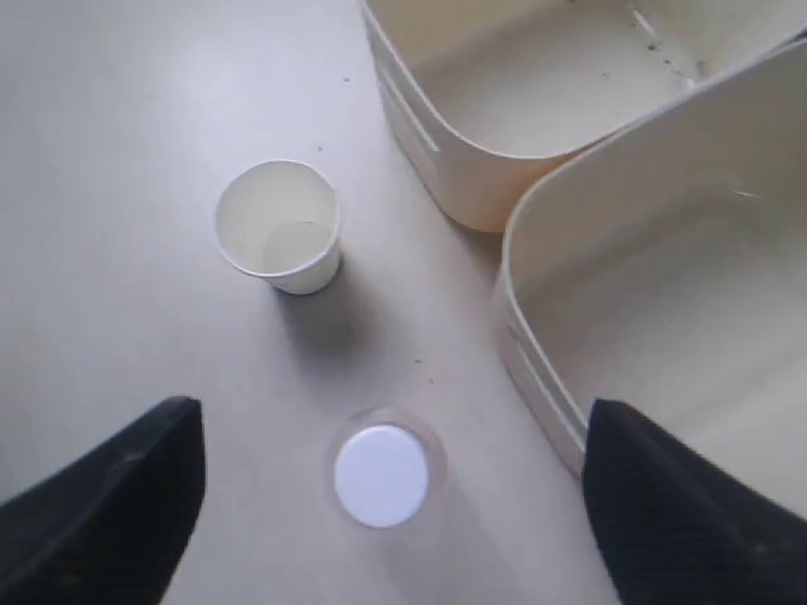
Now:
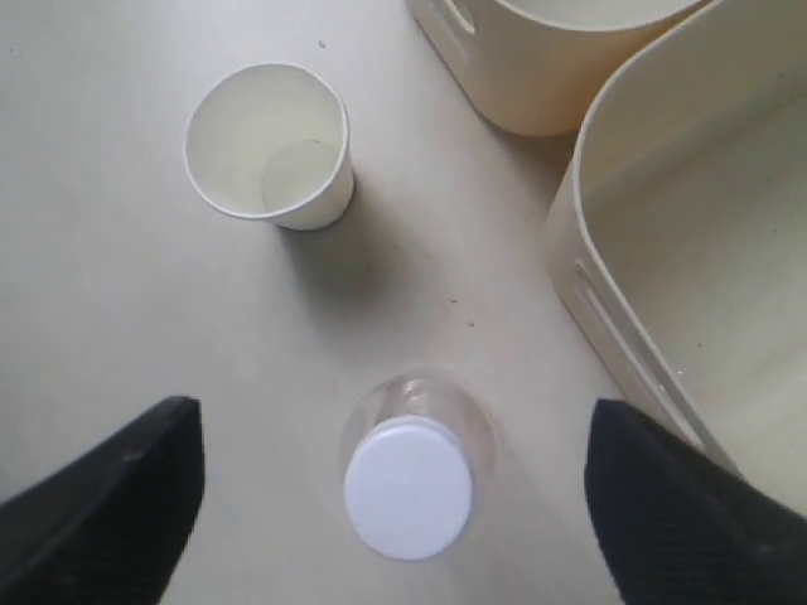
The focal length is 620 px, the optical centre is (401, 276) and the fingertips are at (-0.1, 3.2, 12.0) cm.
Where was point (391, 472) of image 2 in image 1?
[370, 460]
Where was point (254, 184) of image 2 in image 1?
[259, 251]
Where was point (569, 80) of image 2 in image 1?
[507, 191]
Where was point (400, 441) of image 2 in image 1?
[377, 438]
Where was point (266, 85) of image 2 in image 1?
[280, 176]
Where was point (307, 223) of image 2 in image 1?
[300, 288]
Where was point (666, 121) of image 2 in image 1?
[582, 230]
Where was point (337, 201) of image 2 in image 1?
[326, 271]
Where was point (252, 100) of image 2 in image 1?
[267, 186]
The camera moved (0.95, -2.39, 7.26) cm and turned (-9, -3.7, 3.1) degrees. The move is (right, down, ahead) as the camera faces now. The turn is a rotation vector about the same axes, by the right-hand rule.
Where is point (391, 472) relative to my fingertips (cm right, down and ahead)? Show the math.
Match in image 1: (370, 460)
Lens distortion: small
Corrected for the turn = (370, 460) rotated by (9, 3.7, -3.1) degrees = (418, 358)
Disparity in y = 358 - 472 = -114 px
Pixels from centre = 358 - 276 = 82 px
Depth = (focal length · move down - pixels from centre · move ahead) / disparity = (620 · (-2.39) - 82 · 7.26) / (-114) = (-1481.8 - 595.32) / (-114) = -2077.12 / (-114) = 18.2 cm
Right of the camera = (x - centre x) · depth / focal length = (391 - 401) · 18.2 / 620 = -0.3 cm
Down from the camera = (y - centre y) · depth / focal length = (472 - 276) · 18.2 / 620 = 5.8 cm
Offset = (right, down, depth) - fingertips = (-0.3, 5.8, 18.2) - (-0.1, 3.2, 12.0) = (-0.2, 2.6, 6.2) cm
Is that point where the fingertips would close? no
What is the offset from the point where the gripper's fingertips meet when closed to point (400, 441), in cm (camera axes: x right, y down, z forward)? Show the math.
Match in image 1: (377, 438)
Lens distortion: small
Corrected for the turn = (377, 438) rotated by (9, 3.7, -3.1) degrees = (423, 337)
Disparity in y = 337 - 441 = -104 px
Pixels from centre = 337 - 276 = 61 px
Depth = (focal length · move down - pixels from centre · move ahead) / disparity = (620 · (-2.39) - 61 · 7.26) / (-104) = (-1481.8 - 442.86) / (-104) = -1924.66 / (-104) = 18.5 cm
Right of the camera = (x - centre x) · depth / focal length = (400 - 401) · 18.5 / 620 = 0.0 cm
Down from the camera = (y - centre y) · depth / focal length = (441 - 276) · 18.5 / 620 = 4.9 cm
Offset = (right, down, depth) - fingertips = (0.0, 4.9, 18.5) - (-0.1, 3.2, 12.0) = (0.1, 1.7, 6.5) cm
Is that point where the fingertips would close? no
